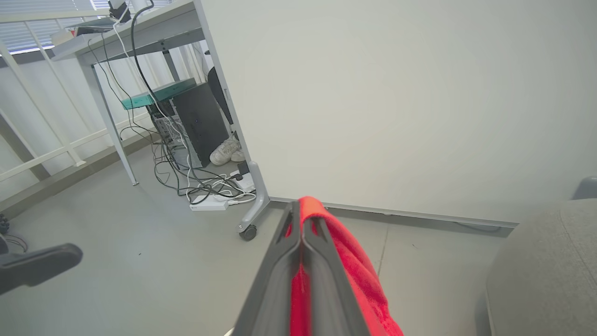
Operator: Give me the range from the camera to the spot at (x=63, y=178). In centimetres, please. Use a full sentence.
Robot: Along the camera's viewing axis, the spot at (x=63, y=178) is 172.1 centimetres out.
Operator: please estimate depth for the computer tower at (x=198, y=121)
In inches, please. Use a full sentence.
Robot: The estimated depth of the computer tower at (x=198, y=121) from the camera is 60.0 inches.
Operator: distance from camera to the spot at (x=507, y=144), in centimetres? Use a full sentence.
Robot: The range from the camera to the spot at (x=507, y=144) is 52.6 centimetres.
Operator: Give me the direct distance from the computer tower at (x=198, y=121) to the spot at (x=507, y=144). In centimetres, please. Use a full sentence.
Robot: The distance from the computer tower at (x=198, y=121) to the spot at (x=507, y=144) is 157.1 centimetres.
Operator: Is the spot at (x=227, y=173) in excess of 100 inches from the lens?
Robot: no
